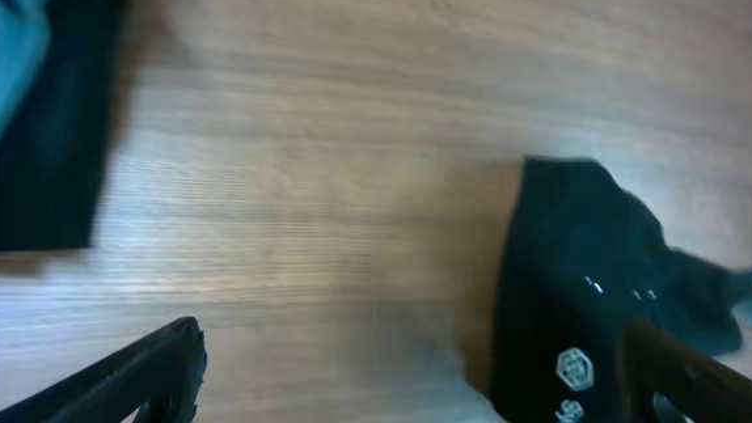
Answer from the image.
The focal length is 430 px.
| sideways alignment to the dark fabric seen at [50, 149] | left by 7.1 inches |
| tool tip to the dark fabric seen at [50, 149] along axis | 5.0 inches |
